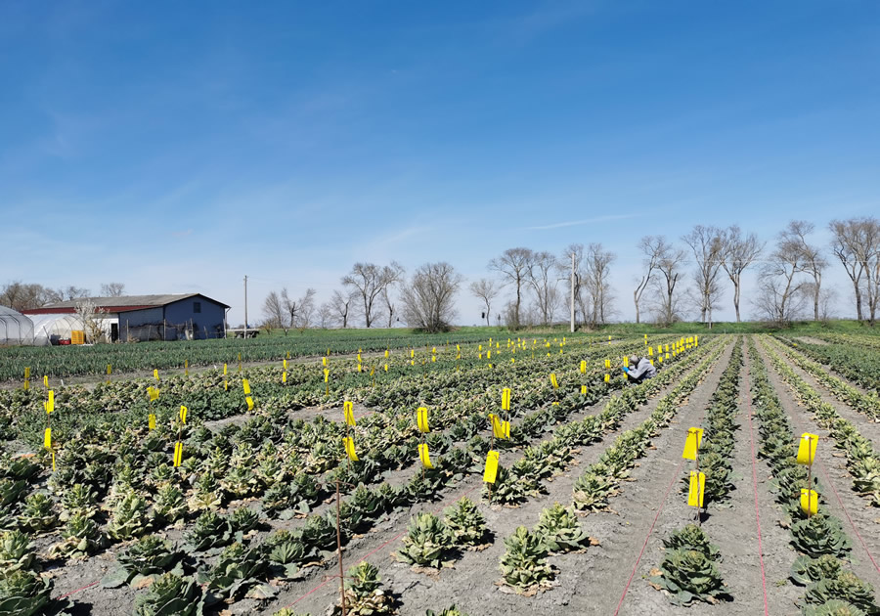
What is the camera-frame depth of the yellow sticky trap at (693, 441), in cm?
623.0
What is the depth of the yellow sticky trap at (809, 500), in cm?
534.0
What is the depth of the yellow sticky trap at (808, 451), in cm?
534.0
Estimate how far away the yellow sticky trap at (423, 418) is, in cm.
705.1
